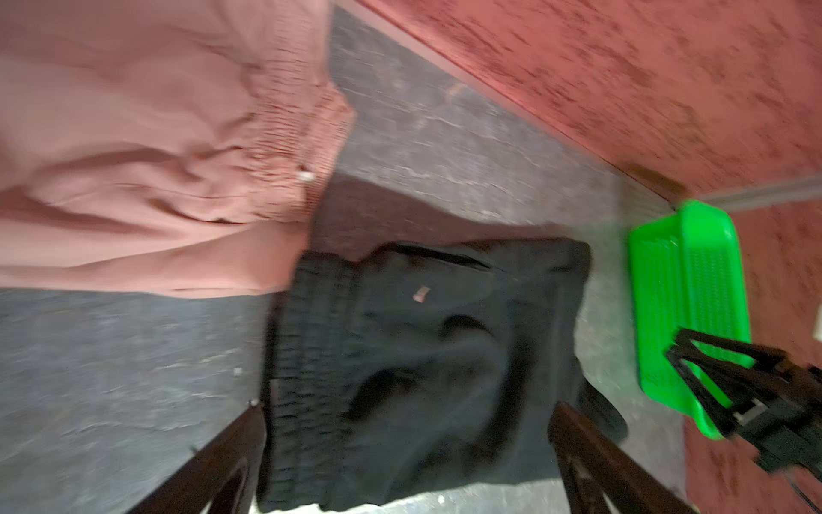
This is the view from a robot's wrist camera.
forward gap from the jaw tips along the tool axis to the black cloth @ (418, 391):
13 centimeters.
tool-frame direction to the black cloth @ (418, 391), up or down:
Down.
